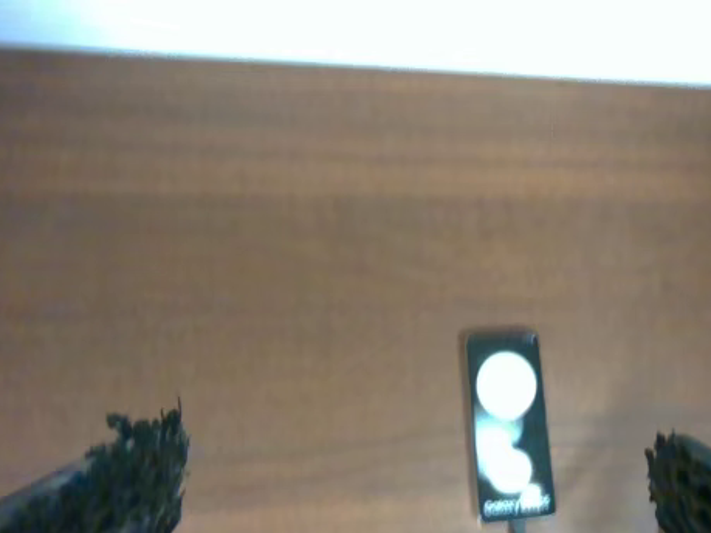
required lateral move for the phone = right
